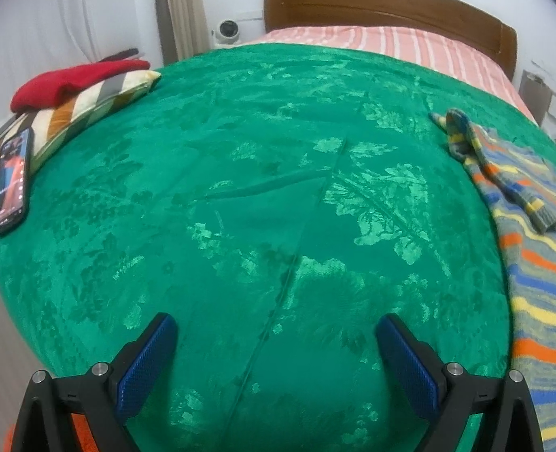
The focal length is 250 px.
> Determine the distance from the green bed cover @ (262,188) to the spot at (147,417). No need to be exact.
14 centimetres.
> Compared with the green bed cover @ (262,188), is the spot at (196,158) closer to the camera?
Nope.
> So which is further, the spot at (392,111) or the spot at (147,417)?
The spot at (392,111).
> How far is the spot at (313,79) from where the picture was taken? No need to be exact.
37 centimetres.
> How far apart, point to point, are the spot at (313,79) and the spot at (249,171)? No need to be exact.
30 centimetres.
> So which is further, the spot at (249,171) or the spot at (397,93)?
The spot at (397,93).
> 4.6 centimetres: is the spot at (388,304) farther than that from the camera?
Yep.
